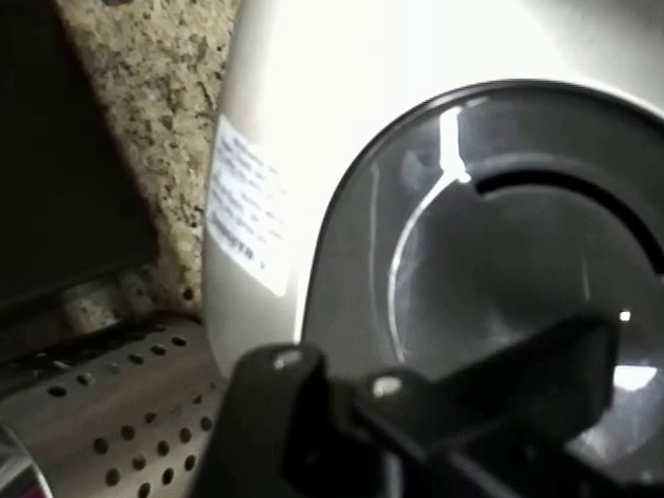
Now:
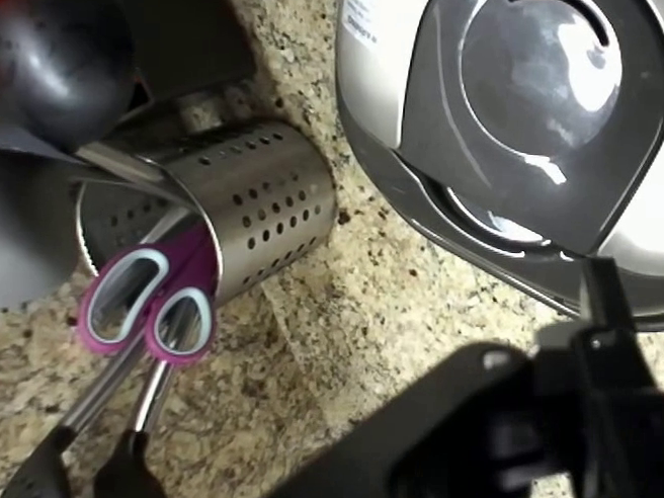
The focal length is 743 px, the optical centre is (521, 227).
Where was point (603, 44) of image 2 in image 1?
[661, 272]
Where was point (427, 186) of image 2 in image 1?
hidden
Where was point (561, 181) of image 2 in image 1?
out of view
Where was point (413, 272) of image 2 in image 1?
out of view
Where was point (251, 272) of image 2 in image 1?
out of view
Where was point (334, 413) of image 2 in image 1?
out of view
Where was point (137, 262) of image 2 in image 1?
out of view
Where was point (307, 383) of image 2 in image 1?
out of view
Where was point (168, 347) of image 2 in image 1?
out of view
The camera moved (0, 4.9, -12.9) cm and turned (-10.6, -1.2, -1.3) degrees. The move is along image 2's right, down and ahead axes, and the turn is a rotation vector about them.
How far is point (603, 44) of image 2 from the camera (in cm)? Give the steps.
Same point in image 1: (661, 272)
Lens distortion: small
With the camera's turn undone = (661, 272) rotated by (10.6, 1.2, 1.3) degrees = (679, 137)
Parallax in y = 137 - 44 = 93 px
Pixels from centre = 137 - 227 = -90 px
Depth = (focal length × move down - pixels from centre × move ahead) / parallax = (743 × 4.9 - (-90) × (-12.9)) / 93 = (3640.7 - 1161) / 93 = 2479.7 / 93 = 26.7 cm
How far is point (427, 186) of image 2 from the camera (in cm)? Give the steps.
Same point in image 1: hidden, so can't triangulate
Depth ≈ 32.9 cm
